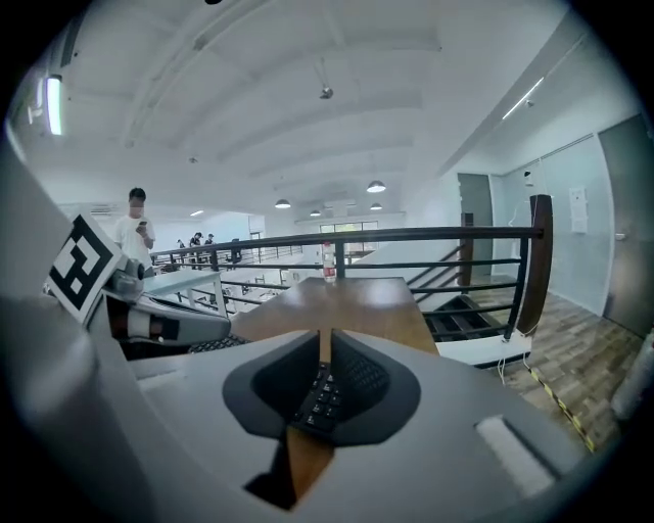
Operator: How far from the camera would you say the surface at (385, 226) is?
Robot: Approx. 7114 millimetres
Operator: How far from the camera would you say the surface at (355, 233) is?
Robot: Approx. 960 millimetres
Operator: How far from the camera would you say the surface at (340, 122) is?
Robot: Approx. 2780 millimetres
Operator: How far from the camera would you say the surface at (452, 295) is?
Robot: Approx. 1885 millimetres
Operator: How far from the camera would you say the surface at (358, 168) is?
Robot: Approx. 4584 millimetres
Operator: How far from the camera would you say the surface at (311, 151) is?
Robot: Approx. 3811 millimetres
